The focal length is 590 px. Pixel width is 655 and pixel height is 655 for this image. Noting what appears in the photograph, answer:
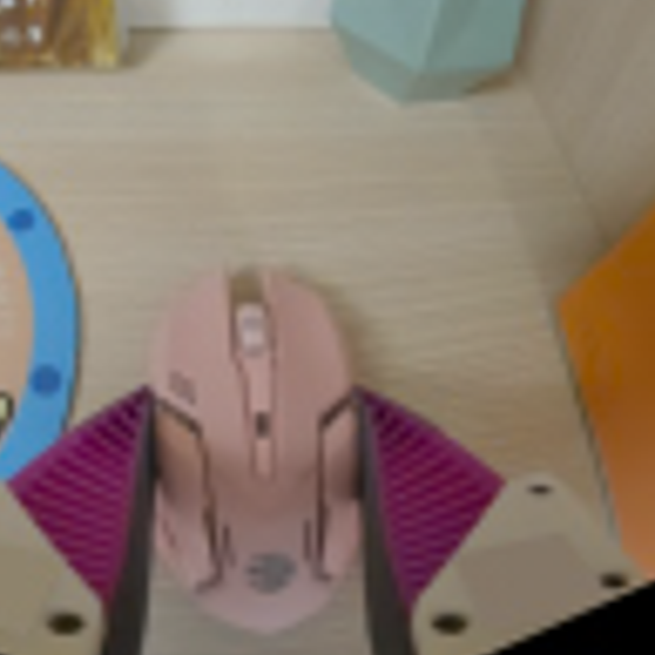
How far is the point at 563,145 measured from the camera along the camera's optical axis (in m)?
0.295

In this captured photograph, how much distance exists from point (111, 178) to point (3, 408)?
0.367ft

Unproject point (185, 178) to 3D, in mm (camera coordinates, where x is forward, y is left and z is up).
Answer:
(247, 62, 64)

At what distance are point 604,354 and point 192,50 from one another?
0.824 feet

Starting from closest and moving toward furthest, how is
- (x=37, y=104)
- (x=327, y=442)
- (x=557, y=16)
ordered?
(x=327, y=442) → (x=37, y=104) → (x=557, y=16)

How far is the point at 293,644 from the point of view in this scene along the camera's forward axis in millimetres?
177

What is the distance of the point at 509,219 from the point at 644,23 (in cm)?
11.4

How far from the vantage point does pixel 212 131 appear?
26.2 centimetres

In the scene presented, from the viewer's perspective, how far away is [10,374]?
19.5 cm

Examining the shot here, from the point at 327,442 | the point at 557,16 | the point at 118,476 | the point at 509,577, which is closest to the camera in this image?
the point at 509,577

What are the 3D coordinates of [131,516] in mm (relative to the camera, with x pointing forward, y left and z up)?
(103, 34, -37)

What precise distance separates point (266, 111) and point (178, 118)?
4.3 cm

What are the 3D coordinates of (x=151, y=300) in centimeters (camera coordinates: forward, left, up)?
(22.0, 6.7, 0.9)

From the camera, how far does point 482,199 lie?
0.272 m

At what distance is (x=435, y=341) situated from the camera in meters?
0.235

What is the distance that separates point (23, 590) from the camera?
0.075m

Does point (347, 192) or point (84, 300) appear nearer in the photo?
point (84, 300)

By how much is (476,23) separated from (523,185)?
0.278ft

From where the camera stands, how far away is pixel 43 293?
211mm

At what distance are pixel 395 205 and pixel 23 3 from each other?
0.655 feet

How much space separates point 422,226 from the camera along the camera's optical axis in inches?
10.16

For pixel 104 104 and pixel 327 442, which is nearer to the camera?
pixel 327 442

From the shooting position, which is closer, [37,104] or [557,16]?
[37,104]
